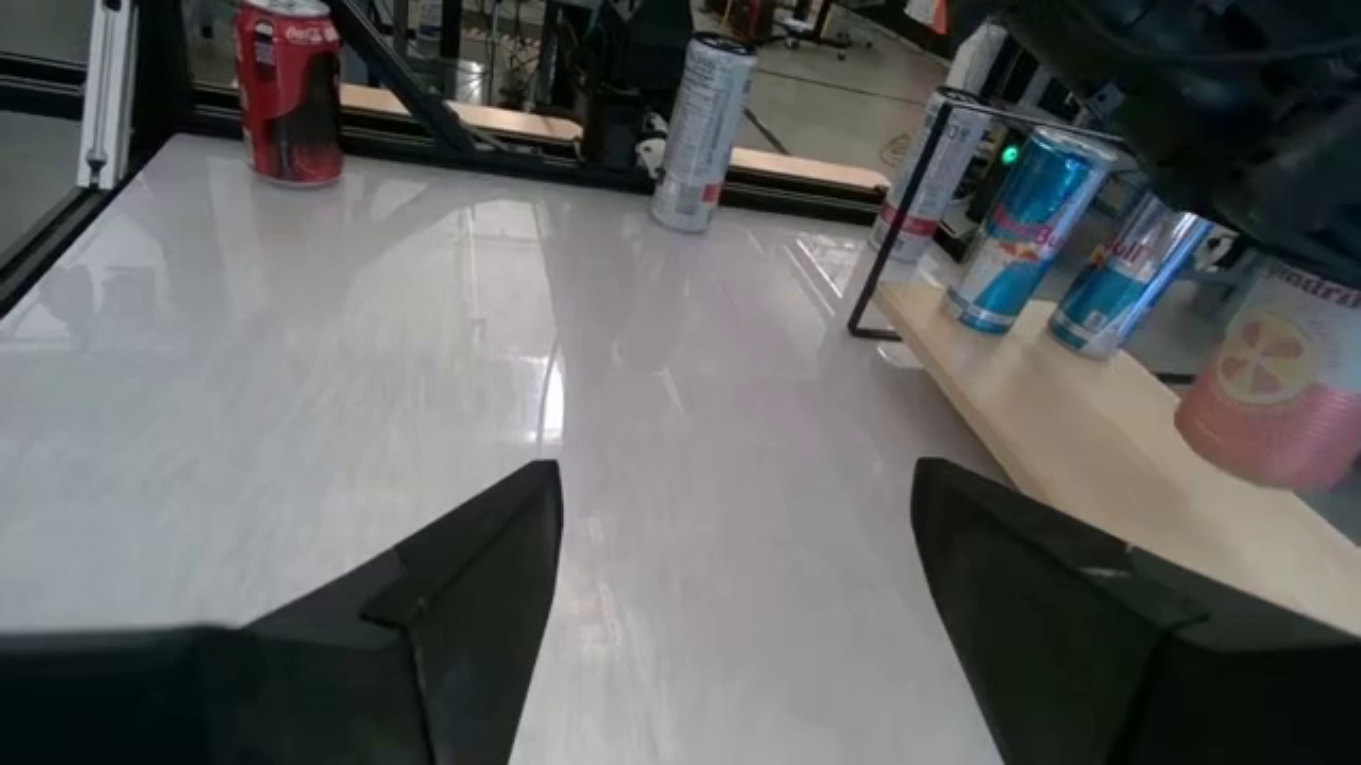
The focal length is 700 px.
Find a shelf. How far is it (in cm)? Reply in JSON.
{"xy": [1106, 434], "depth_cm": 42.1}
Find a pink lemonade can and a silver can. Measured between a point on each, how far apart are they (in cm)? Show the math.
Pink lemonade can: at (1281, 383), depth: about 29.0 cm
Silver can: at (700, 132), depth: about 57.3 cm
Gap in the image plane: about 31.5 cm
Depth gap = 57.3 - 29.0 = 28.3 cm
Straight-line distance = sqrt(gap in the image plane^2 + depth gap^2) = sqrt(31.5^2 + 28.3^2) = 42.3 cm
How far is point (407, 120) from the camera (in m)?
0.625
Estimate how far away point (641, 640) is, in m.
0.288
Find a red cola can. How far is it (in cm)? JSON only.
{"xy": [290, 92], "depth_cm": 47.7}
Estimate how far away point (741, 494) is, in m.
0.373
